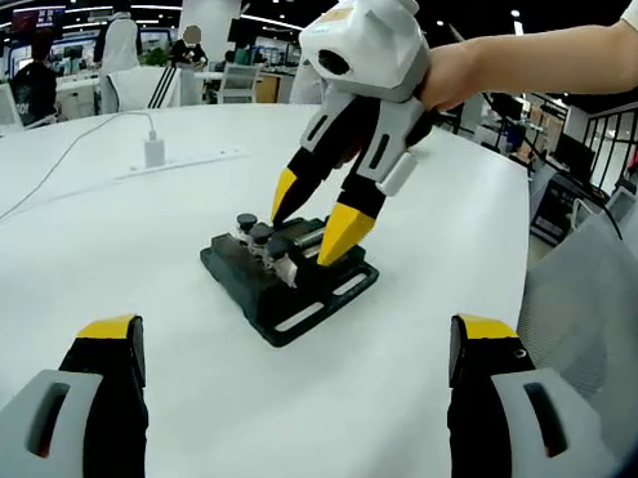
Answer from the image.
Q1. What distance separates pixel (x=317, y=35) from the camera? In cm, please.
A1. 13.2 cm.

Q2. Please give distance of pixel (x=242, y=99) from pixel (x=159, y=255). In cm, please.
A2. 326.2 cm.

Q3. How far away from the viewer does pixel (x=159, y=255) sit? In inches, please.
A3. 10.1 in.

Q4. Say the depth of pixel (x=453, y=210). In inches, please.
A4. 20.2 in.

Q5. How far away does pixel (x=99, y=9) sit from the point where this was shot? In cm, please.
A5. 246.0 cm.

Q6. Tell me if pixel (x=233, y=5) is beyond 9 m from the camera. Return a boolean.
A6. False

